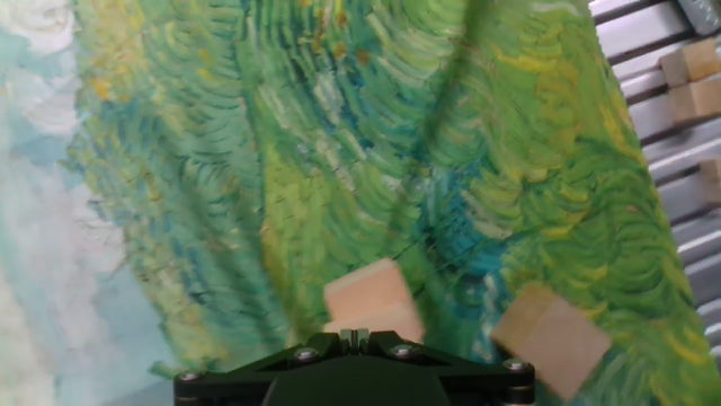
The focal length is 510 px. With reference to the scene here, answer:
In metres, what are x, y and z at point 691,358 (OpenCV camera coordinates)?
(0.302, 0.147, 0.471)

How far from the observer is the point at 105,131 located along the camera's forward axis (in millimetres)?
428

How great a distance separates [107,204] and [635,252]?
1.533 feet

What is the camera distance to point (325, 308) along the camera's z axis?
1.451 feet

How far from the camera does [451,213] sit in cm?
45.4

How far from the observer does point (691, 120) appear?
466 millimetres

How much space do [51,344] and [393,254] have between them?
295mm

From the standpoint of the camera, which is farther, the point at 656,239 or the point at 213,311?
the point at 656,239

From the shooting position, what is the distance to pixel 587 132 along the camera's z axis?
1.530 ft

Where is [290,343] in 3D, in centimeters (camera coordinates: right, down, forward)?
(-6.2, 12.2, 43.0)

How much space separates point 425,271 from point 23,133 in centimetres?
35.7

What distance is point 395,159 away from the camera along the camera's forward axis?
0.45 m

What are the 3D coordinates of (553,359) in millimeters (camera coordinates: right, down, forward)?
(148, 125, 397)

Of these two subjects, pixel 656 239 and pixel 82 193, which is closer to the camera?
pixel 82 193

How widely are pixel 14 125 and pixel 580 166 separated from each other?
0.49 m

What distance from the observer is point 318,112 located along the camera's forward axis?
44.5 cm

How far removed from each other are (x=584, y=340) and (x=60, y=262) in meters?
0.43

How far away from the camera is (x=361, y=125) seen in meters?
0.45

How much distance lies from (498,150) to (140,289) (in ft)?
1.09

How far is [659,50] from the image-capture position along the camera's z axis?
47.5 centimetres

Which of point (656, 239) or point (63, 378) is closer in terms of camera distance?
point (63, 378)
